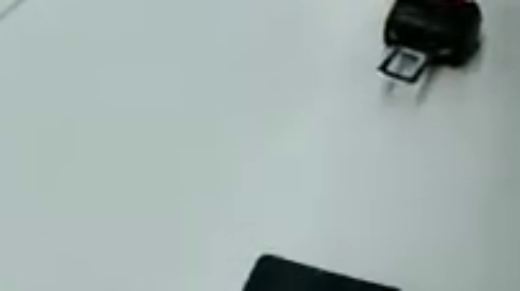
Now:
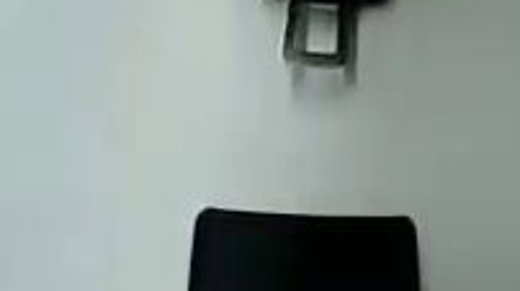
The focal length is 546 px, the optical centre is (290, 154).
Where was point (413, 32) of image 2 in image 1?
[460, 166]
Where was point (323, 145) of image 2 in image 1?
[365, 238]
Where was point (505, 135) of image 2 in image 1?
[513, 257]
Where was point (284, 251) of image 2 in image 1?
[305, 289]
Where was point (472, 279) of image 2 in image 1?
out of view
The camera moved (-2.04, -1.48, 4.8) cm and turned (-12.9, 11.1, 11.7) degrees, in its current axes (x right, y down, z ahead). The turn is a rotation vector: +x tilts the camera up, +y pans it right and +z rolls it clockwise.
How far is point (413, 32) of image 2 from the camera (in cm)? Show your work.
Match in image 1: (460, 166)
Lens distortion: too large to triangulate
Depth ≈ 19.0 cm
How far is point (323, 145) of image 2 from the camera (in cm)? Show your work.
Match in image 1: (365, 238)
Lens distortion: small
With the camera's turn undone = (365, 238) rotated by (12.9, -11.1, -11.7) degrees = (262, 109)
Shift in x = 262 - 323 = -61 px
Pixels from centre = 262 - 290 = -28 px
Depth = (focal length * move right - pixels from centre * move ahead) / shift = (546 * (-2.04) - (-28) * 4.8) / (-61) = (-1113.84 - (-134.4)) / (-61) = -979.44 / (-61) = 16.1 cm
